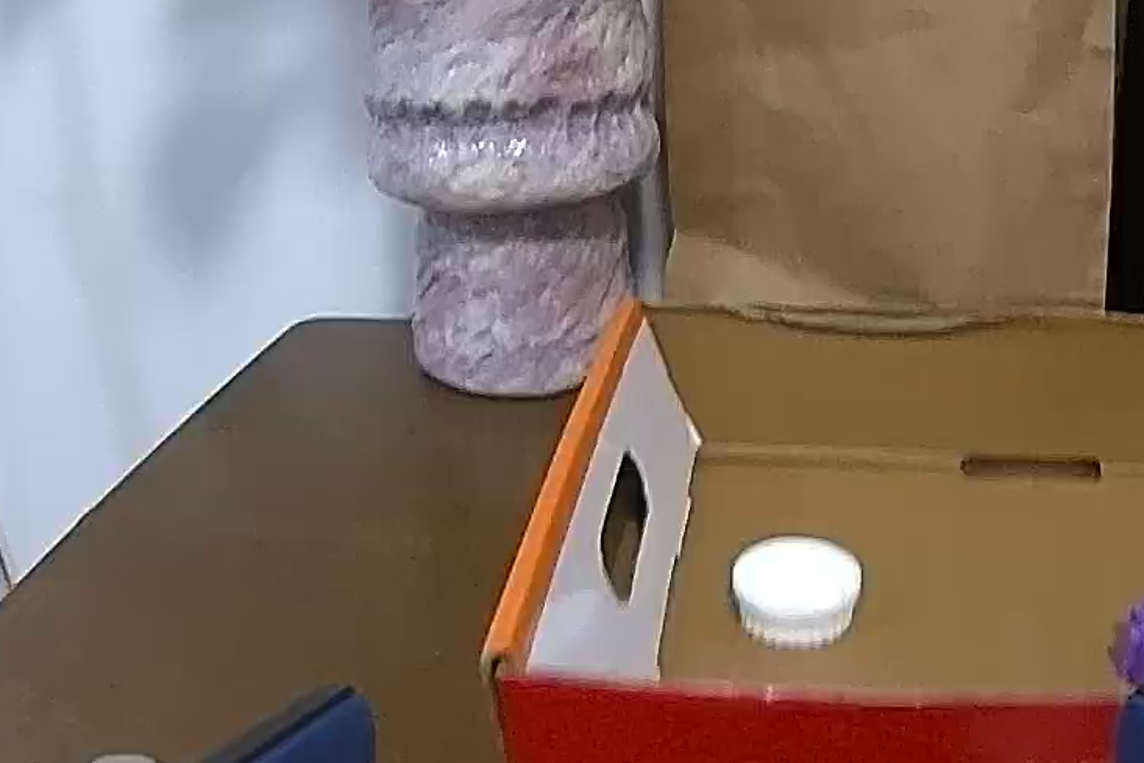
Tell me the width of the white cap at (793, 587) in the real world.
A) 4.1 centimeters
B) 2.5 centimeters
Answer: A
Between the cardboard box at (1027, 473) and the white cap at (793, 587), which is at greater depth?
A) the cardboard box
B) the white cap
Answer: A
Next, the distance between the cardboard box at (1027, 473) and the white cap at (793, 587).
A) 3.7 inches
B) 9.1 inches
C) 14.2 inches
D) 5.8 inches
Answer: D
